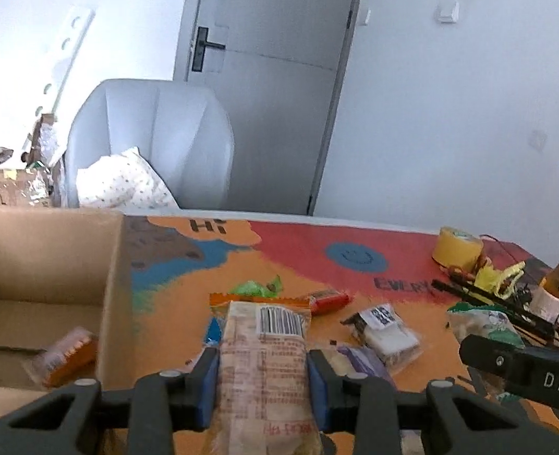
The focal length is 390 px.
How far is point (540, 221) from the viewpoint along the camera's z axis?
808mm

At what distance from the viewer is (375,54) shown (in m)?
1.64

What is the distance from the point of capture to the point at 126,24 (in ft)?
5.20

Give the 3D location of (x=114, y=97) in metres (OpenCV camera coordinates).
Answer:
(-0.454, -0.374, 0.980)

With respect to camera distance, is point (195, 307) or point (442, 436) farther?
point (195, 307)

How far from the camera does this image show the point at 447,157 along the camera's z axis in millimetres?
1176

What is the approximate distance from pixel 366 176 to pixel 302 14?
0.91 meters

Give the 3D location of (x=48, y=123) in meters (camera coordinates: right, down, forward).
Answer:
(-1.044, -0.502, 1.510)

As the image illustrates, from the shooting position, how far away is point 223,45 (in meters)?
1.75

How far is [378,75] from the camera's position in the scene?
161.6 cm

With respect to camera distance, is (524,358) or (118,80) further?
(118,80)

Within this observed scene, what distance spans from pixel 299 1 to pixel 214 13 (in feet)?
1.42

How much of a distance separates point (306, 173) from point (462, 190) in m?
1.14

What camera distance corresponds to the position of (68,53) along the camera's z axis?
4.945 feet

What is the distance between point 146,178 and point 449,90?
0.99 meters

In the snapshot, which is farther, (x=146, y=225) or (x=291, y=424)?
(x=146, y=225)

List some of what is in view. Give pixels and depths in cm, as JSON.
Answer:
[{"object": "grey chair", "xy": [152, 141], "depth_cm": 104.9}, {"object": "open cardboard box", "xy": [112, 293], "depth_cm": 21.2}, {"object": "orange-wrapped snack", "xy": [68, 356], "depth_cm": 23.8}]

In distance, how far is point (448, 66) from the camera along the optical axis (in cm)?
116.3
